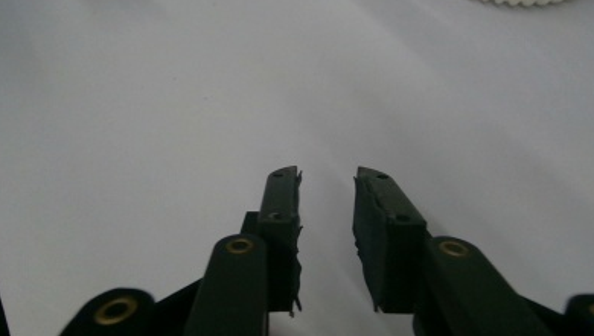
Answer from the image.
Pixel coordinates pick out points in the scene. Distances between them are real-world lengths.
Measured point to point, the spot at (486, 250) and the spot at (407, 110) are 7.3 centimetres apart.
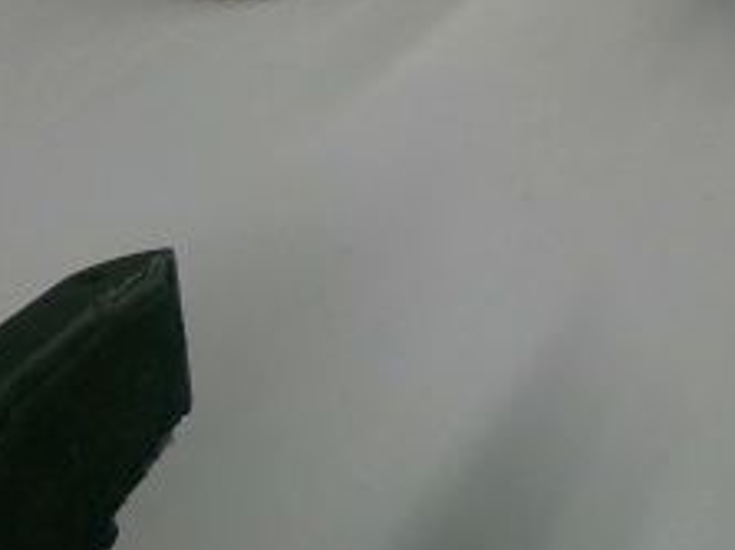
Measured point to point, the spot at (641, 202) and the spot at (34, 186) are 18.0 centimetres apart.
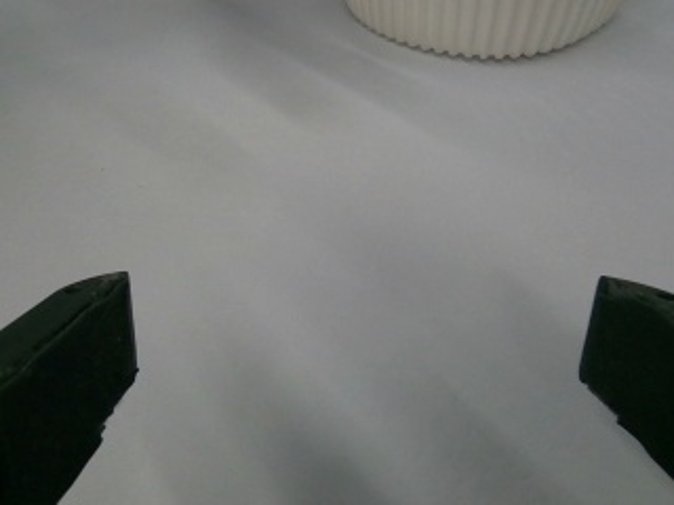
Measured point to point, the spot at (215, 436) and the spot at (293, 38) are 21.9 centimetres apart.
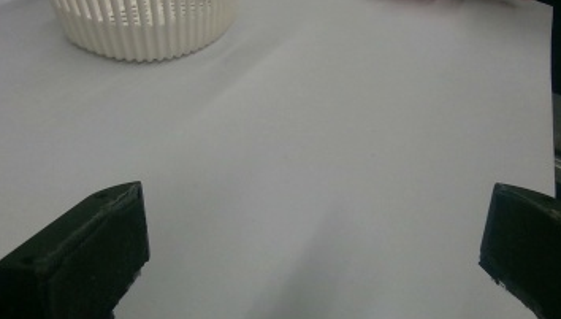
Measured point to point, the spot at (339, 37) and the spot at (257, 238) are 22.9 centimetres apart.
